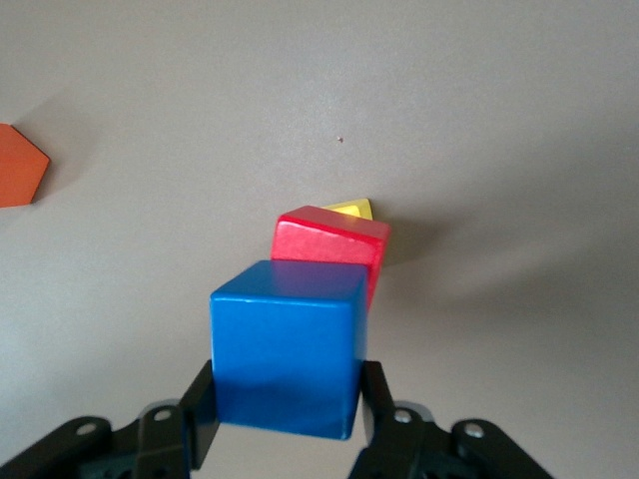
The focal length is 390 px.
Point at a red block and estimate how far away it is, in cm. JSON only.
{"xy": [329, 247], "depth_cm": 16.9}
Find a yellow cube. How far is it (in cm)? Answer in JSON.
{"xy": [352, 210], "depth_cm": 21.5}
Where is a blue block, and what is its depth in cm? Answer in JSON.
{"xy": [288, 346], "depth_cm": 13.2}
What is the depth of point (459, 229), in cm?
24.9
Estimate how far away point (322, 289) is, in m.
0.138
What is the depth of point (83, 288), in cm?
33.8
